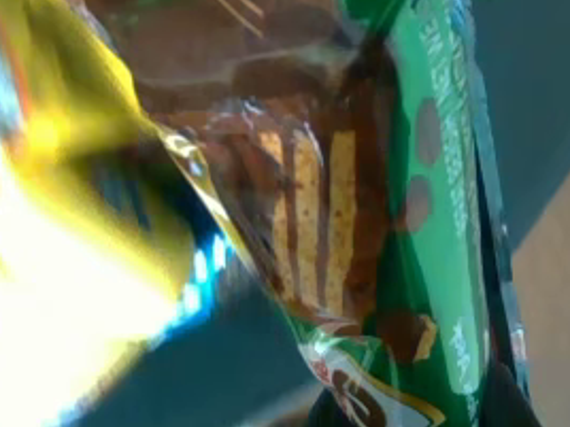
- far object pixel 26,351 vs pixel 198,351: Pixel 198,351
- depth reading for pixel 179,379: 24 centimetres
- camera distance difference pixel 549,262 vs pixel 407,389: 28 centimetres
